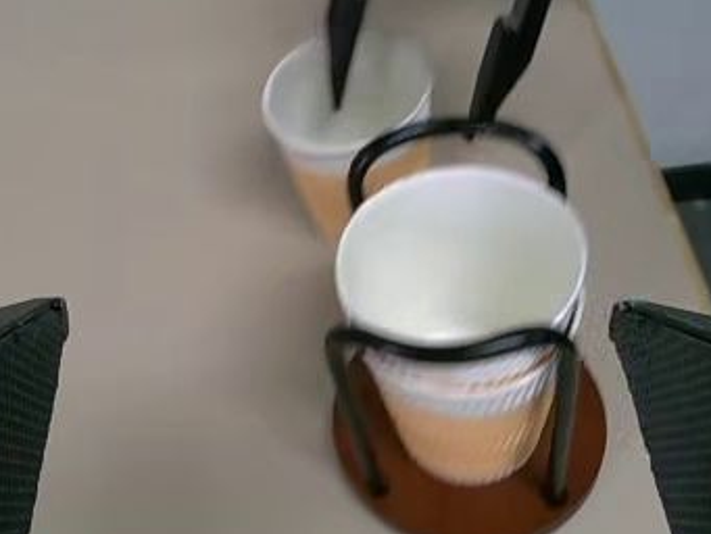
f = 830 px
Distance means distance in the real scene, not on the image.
How far from the spot at (x=445, y=420) is the spot at (x=351, y=117)? No need to be exact. Use a full sentence.
Measured in 3D, the distance from the spot at (x=351, y=117) to the spot at (x=445, y=420) is 175 mm.
I'm checking: the spot at (x=445, y=420) further than 600 mm from the camera?
no
i need the depth for the spot at (x=351, y=117)
No need to be exact. Tell me briefly.
The depth of the spot at (x=351, y=117) is 389 mm.
Looking at this photo, what's the depth of the spot at (x=701, y=414)? No need to be exact. Use a full sentence.
The distance from the camera to the spot at (x=701, y=414) comes out to 90 mm.
